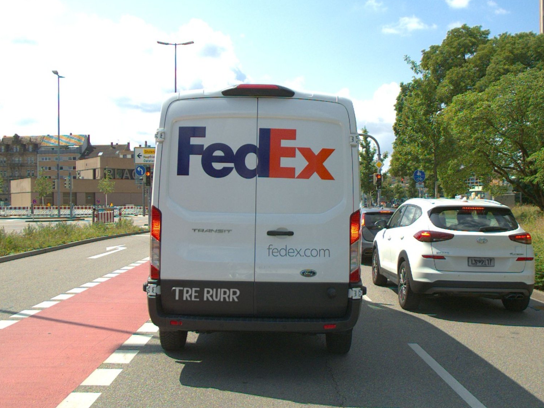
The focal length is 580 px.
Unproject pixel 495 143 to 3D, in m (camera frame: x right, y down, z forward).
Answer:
(12.01, -3.11, 31.23)

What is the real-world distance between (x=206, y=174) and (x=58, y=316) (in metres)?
3.87

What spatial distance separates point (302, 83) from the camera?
5.08 metres

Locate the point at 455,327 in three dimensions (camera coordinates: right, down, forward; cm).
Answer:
(240, 153, 756)

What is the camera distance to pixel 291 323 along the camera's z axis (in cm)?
509

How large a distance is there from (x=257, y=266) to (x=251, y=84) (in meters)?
1.55

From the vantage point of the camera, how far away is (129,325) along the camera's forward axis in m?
7.29

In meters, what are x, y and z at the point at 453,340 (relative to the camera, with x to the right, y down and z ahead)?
(2.11, 1.51, 6.76)

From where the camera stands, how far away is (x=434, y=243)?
8.20m

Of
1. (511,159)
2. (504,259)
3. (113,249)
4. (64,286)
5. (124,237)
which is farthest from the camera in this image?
(511,159)

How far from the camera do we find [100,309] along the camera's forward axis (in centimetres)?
851

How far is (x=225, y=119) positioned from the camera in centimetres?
524

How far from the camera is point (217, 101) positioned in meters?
5.25

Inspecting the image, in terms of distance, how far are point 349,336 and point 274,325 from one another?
0.92m

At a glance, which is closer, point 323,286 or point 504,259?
point 323,286

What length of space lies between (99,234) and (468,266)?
17.5m

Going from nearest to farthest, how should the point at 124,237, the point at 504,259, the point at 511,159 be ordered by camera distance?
1. the point at 504,259
2. the point at 124,237
3. the point at 511,159

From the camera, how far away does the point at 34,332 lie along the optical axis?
684 cm

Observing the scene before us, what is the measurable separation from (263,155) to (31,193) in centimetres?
7512

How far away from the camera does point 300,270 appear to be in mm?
5133

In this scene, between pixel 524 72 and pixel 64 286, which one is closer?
pixel 64 286

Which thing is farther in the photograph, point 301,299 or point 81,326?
point 81,326

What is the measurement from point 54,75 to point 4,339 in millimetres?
49865
